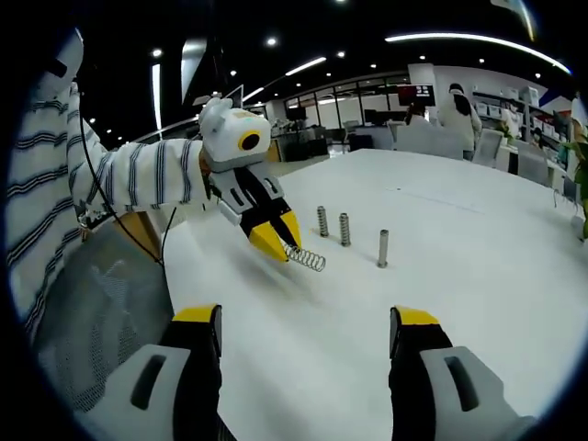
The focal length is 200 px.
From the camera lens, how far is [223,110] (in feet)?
0.577

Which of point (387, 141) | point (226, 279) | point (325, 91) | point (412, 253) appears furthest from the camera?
point (325, 91)

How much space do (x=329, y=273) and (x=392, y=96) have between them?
19.970 ft

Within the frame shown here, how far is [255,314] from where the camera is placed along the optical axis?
22.8cm

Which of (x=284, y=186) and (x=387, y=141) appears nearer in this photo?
(x=284, y=186)

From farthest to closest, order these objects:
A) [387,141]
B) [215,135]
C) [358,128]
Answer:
[358,128] → [387,141] → [215,135]

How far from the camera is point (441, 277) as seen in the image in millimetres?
213

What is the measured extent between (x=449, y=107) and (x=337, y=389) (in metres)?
2.680

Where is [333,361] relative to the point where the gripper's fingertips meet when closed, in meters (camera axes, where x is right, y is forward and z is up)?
(0.028, 0.032, -0.075)

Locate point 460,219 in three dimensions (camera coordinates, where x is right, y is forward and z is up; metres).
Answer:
(0.340, 0.315, 0.012)

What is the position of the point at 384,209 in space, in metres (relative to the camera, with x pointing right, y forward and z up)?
(0.186, 0.410, 0.035)

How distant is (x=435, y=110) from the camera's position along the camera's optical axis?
222.6cm

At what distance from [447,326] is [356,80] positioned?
6.462 meters

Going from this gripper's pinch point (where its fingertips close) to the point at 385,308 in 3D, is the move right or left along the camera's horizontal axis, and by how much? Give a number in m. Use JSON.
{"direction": "right", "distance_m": 0.095}

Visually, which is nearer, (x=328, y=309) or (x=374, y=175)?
(x=328, y=309)

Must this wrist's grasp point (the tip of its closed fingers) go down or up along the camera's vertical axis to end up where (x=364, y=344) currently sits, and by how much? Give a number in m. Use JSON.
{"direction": "down", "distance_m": 0.063}

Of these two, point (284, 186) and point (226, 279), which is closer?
point (226, 279)

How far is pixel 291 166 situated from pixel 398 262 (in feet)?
14.138

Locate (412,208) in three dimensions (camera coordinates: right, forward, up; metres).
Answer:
(0.253, 0.393, 0.038)

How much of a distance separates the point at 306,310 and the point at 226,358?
11.6 cm

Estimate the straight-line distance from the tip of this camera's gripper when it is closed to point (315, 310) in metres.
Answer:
0.105

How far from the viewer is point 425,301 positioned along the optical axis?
191 mm

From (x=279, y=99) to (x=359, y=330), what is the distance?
6.856 m

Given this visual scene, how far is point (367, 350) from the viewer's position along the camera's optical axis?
161 mm

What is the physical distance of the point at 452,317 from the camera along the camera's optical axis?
15.7 cm

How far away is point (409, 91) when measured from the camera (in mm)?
2315

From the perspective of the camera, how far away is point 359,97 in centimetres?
473.6
